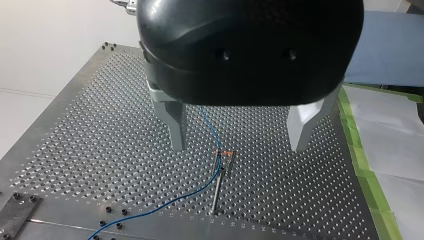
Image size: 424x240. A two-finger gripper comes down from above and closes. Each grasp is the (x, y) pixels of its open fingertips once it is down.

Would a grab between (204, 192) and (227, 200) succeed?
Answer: Yes

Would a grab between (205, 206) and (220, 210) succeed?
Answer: No

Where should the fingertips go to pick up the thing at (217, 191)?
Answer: [[208, 195], [223, 199]]

